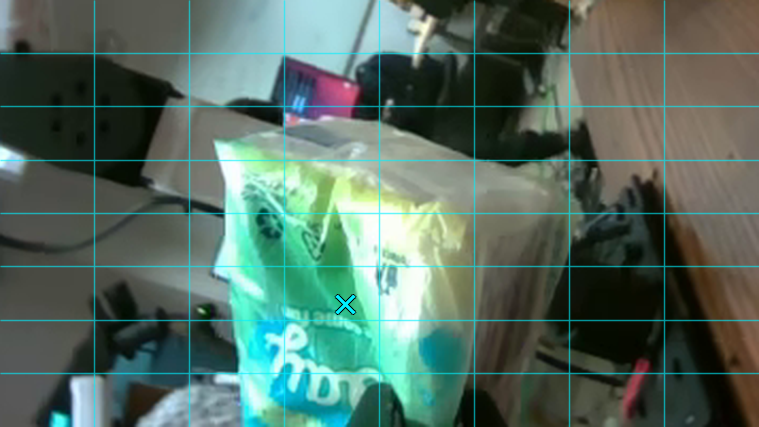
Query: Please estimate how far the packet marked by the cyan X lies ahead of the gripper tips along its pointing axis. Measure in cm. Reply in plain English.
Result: 1 centimetre ahead.
